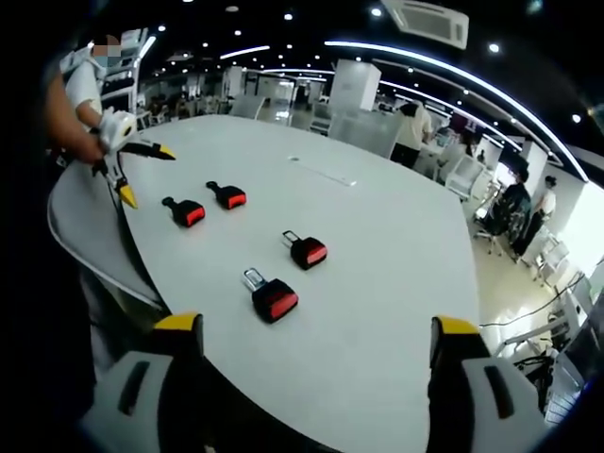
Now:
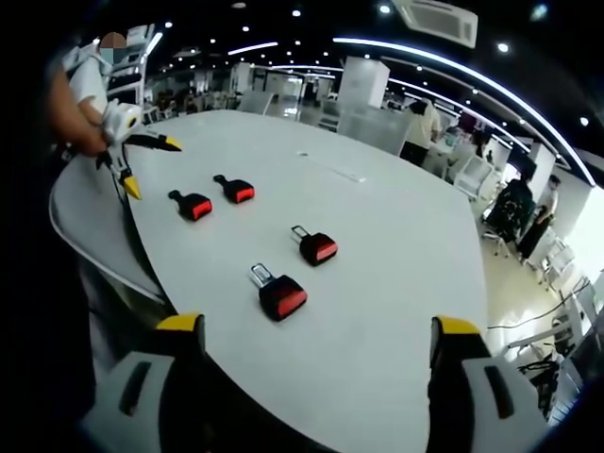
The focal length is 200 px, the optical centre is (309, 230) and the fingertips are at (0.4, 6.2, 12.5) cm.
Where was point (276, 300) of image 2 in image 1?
[269, 303]
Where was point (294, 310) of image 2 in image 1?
[287, 312]
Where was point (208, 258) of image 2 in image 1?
[202, 263]
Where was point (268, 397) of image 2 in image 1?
[265, 398]
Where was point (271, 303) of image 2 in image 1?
[264, 306]
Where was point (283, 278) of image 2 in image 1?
[275, 282]
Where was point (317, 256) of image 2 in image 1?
[308, 260]
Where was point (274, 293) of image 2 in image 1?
[266, 296]
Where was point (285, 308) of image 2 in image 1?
[277, 310]
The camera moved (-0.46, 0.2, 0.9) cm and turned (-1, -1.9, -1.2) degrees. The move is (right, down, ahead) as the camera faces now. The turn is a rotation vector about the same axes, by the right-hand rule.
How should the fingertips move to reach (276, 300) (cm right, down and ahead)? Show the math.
In image 1: (269, 303)
Lens distortion: small
Without the rotation = (269, 303) rotated by (1, 1.9, 1.2) degrees = (275, 298)
Parallax in y = 298 - 300 = -2 px, too small to triangulate
Depth by eye ≈ 22.9 cm
Right of the camera ≈ -4.0 cm
Down from the camera ≈ 8.4 cm
Offset = (right, down, depth) - fingertips = (-4.0, 8.4, 22.9) - (0.4, 6.2, 12.5) = (-4.4, 2.2, 10.4) cm
If I closed now, would that point be between the fingertips? no
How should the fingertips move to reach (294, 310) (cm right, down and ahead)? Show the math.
In image 1: (287, 312)
Lens distortion: small
Without the rotation = (287, 312) rotated by (1, 1.9, 1.2) degrees = (292, 307)
Parallax in y = 307 - 310 = -3 px, too small to triangulate
Depth by eye ≈ 24.1 cm
Right of the camera ≈ -1.9 cm
Down from the camera ≈ 10.2 cm
Offset = (right, down, depth) - fingertips = (-1.9, 10.2, 24.1) - (0.4, 6.2, 12.5) = (-2.3, 4.0, 11.6) cm
If I closed now, would that point be between the fingertips? no
